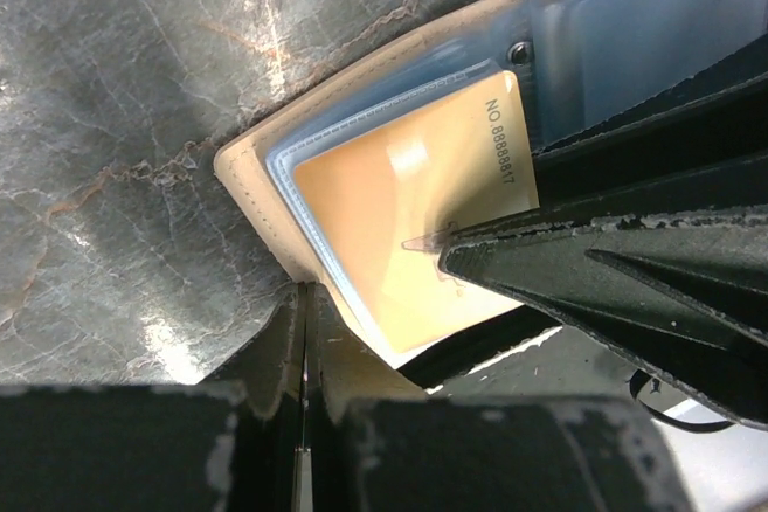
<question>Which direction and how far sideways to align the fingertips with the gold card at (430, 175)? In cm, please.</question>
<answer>Right 3.1 cm.</answer>
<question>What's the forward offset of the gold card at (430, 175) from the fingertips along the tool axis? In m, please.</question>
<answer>~0.008 m.</answer>
